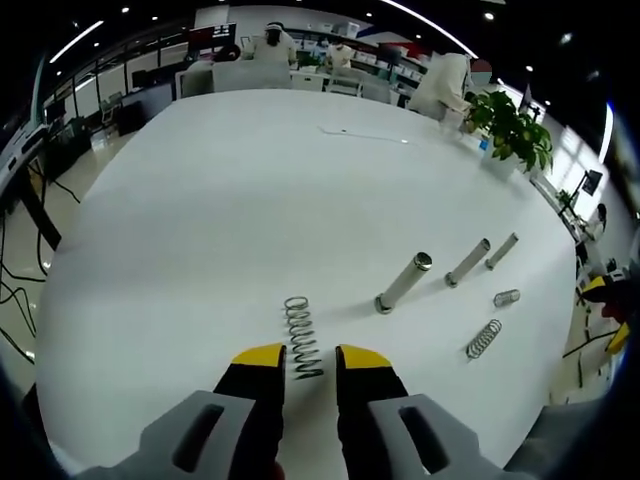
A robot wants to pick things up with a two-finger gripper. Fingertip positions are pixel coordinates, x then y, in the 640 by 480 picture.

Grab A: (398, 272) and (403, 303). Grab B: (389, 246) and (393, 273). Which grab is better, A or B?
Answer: A

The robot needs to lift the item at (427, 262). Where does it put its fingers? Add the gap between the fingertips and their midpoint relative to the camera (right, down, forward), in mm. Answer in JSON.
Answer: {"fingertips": [[383, 269], [419, 303]], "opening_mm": 34, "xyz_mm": [58, 24, 132]}

